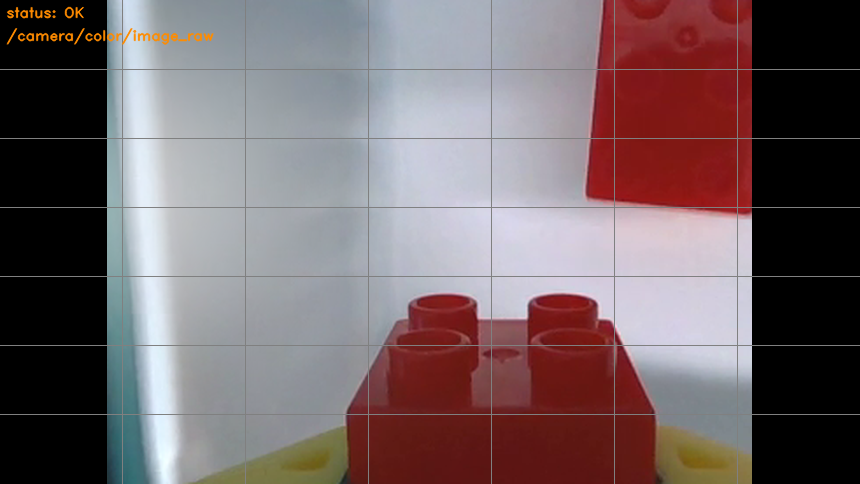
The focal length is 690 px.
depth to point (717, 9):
11.5 cm
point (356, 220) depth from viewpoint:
16.0 cm
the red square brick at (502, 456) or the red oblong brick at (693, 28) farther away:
the red oblong brick
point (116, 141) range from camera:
10.7 cm
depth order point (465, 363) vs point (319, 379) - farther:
point (319, 379)
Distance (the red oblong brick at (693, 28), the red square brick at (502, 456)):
8.6 cm
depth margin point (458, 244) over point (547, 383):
8.9 cm
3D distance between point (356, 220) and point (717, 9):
8.9 cm
